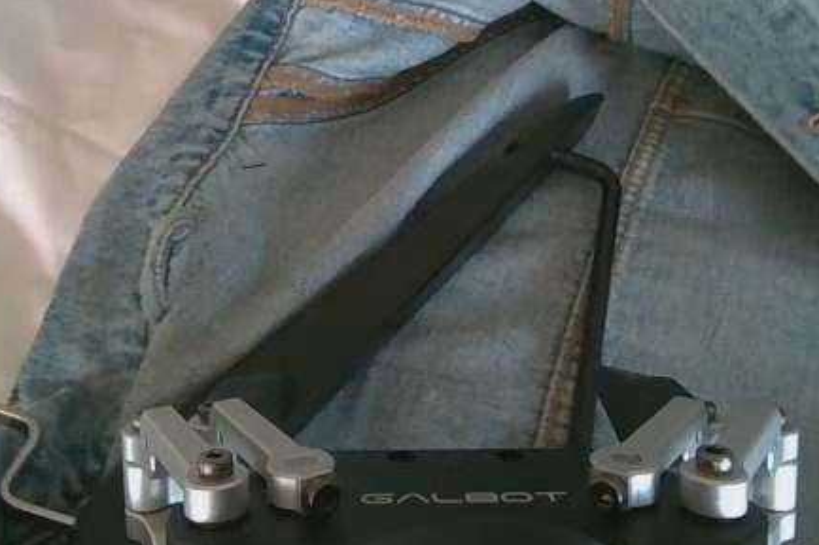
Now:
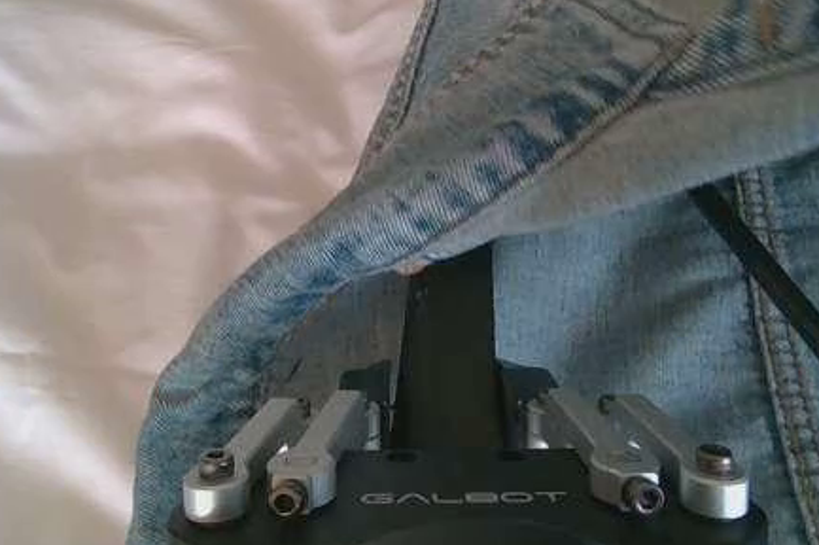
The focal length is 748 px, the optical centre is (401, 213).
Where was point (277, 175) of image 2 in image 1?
hidden
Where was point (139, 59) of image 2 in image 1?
out of view
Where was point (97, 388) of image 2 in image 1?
[50, 142]
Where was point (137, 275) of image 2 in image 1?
[119, 72]
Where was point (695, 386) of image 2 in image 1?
[513, 290]
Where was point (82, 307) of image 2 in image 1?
[65, 80]
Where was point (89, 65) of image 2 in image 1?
out of view
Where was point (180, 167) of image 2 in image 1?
[191, 7]
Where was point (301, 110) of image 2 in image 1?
out of view
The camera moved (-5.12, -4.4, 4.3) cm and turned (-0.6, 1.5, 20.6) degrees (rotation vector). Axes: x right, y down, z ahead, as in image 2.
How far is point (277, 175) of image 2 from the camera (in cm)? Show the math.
In image 1: hidden, so can't triangulate
Depth by eye: about 33.8 cm
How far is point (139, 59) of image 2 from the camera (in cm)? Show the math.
In image 1: out of view, so can't triangulate
Depth by eye: about 39.6 cm
